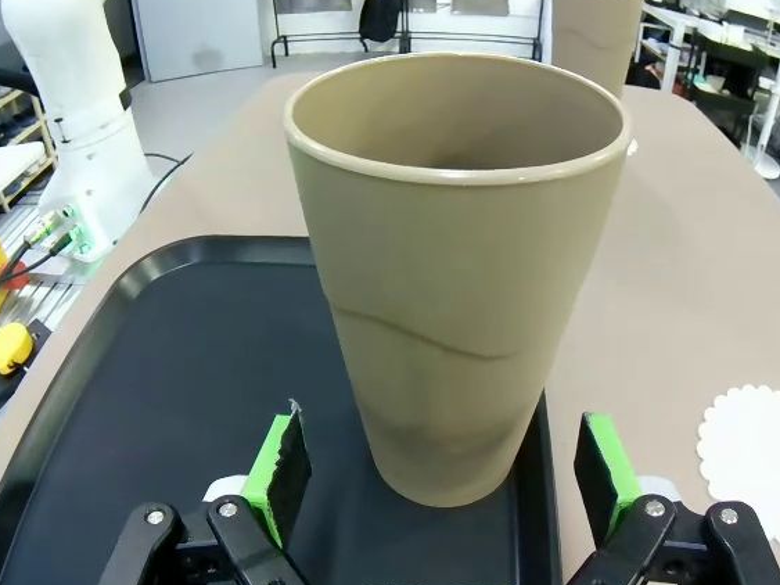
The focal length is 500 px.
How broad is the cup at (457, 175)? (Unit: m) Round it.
about 0.07 meters
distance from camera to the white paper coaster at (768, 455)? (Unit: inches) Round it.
about 8 inches
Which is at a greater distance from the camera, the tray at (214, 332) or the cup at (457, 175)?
the tray
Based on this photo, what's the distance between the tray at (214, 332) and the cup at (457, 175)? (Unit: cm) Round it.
about 23 centimeters
